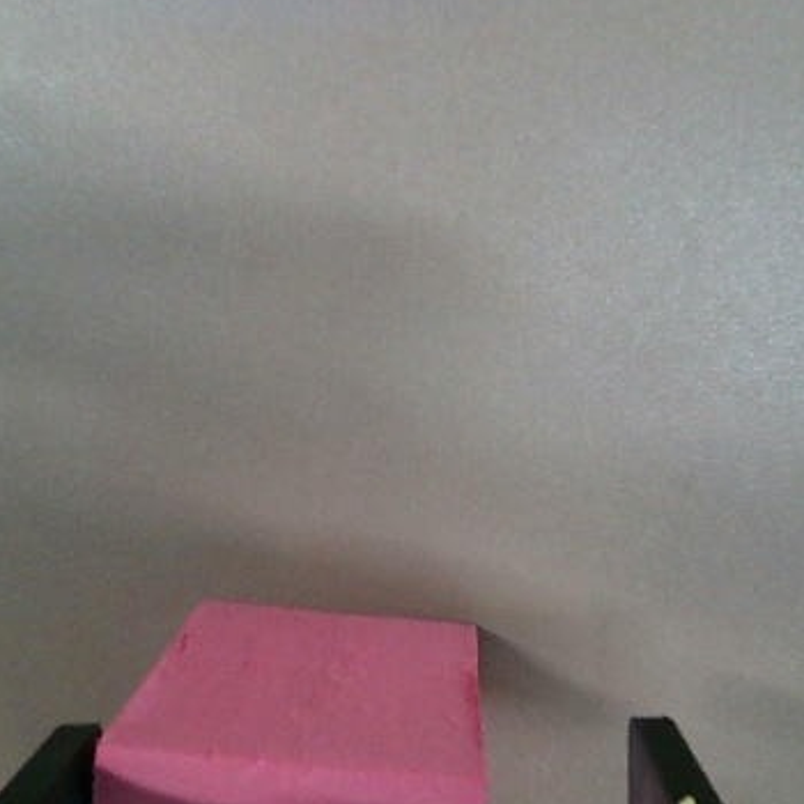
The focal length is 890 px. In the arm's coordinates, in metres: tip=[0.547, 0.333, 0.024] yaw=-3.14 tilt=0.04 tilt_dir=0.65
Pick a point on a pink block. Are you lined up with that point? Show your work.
Pink block: pixel (292, 789)
Where the gripper would land: (369, 731)
Error right in the picture ~ -0.009 m
Error up in the picture ~ 0.007 m (measured parallel to the ground, though from here the point appears below the landing spot)
Picture right, in the arm's axes = (cos(yaw), sin(yaw)) = (cos(-3.14), sin(-3.14)) = (-1.000, -0.002)
Picture up, in the arm's axes = (-sin(yaw), cos(yaw)) = (0.002, -1.000)
Move = error right * picture right + error up * picture up = -0.009 * (-1.000, -0.002) + 0.007 * (0.002, -1.000) = (0.009, -0.007) m
New position = tip + move = (0.547, 0.333) + (0.009, -0.007) = (0.556, 0.326) m
Length of the move = sqrt(0.009**2 + (-0.007)**2) = 0.011 m
Lined up (within 0.02 m)? 0.011 < 0.02, so yes
